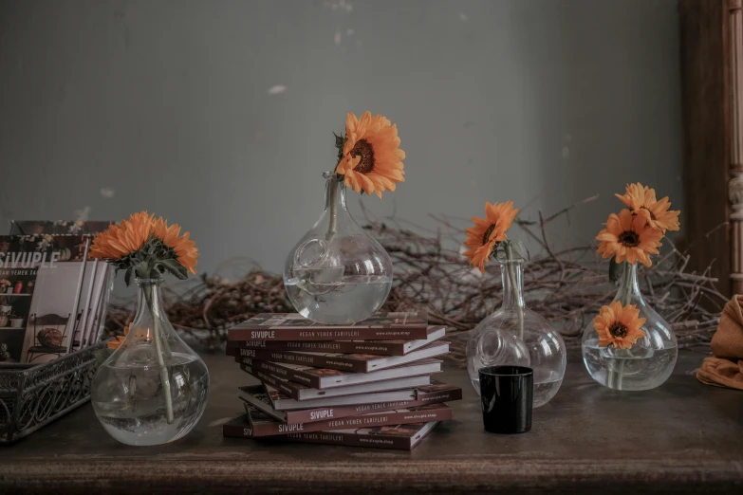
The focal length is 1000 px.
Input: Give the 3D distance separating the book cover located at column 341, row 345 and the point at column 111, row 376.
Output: 9.6 inches
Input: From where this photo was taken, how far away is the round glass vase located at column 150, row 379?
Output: 40.6 inches
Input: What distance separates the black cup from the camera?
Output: 41.9 inches
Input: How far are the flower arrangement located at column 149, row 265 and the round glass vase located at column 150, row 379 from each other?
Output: 4.8 inches
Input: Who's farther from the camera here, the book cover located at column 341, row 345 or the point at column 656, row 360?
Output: the point at column 656, row 360
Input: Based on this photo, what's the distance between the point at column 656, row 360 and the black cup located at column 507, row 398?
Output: 10.9 inches
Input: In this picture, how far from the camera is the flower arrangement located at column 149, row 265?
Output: 41.7 inches
